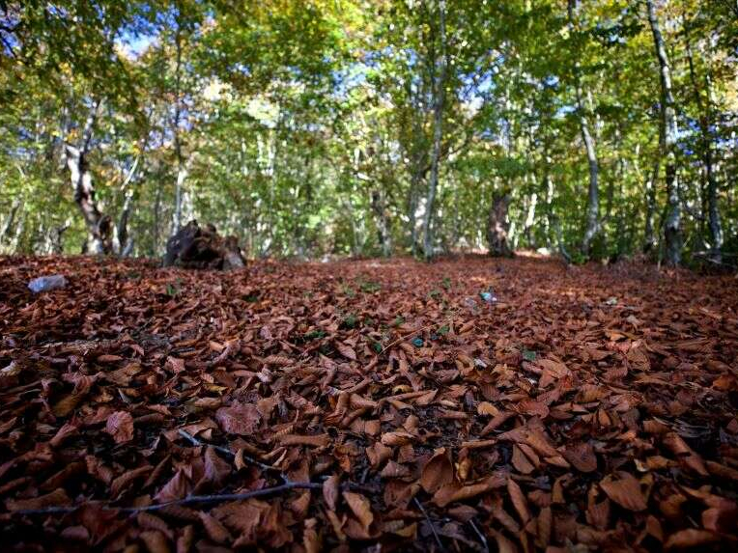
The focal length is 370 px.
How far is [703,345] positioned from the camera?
2.85 metres

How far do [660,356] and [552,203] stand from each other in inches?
295

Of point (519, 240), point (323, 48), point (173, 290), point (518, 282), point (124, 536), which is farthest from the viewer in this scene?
point (519, 240)

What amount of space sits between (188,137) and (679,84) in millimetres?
15454

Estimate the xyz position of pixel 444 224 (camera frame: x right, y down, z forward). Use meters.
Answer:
(5.21, -3.57, 25.18)

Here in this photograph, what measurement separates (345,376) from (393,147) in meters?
14.2

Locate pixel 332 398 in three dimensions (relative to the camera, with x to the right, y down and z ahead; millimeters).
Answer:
(-228, 777, 2377)

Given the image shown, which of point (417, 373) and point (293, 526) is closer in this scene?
point (293, 526)

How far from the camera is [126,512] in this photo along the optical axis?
1.48 meters

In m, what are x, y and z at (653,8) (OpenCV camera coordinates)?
(5.97, -5.63, 7.60)

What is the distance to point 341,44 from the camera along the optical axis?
10.1 metres

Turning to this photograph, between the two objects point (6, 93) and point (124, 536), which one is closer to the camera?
point (124, 536)

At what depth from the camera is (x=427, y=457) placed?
1.84 meters

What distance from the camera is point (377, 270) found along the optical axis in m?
7.90

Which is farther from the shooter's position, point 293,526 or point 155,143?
point 155,143

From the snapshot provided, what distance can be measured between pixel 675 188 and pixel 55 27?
10.7m

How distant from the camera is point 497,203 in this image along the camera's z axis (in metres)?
13.2

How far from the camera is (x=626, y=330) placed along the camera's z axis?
3362mm

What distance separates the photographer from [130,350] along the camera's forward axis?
2917mm

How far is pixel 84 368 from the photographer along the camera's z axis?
2.46 m

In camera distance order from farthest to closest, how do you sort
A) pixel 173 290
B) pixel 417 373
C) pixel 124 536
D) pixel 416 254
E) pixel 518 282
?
1. pixel 416 254
2. pixel 518 282
3. pixel 173 290
4. pixel 417 373
5. pixel 124 536

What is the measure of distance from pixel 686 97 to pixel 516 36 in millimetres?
4344

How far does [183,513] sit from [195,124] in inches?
529
